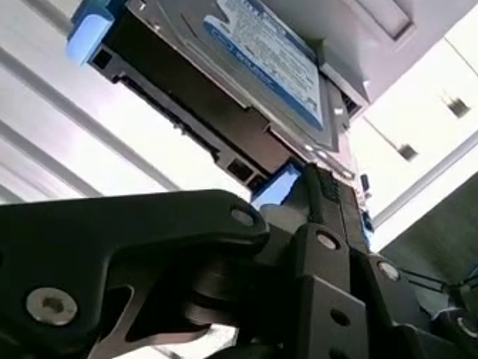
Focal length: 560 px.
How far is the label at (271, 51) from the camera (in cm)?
23.0
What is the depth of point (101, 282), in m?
0.082
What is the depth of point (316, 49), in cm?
30.5
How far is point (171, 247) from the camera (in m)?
0.098
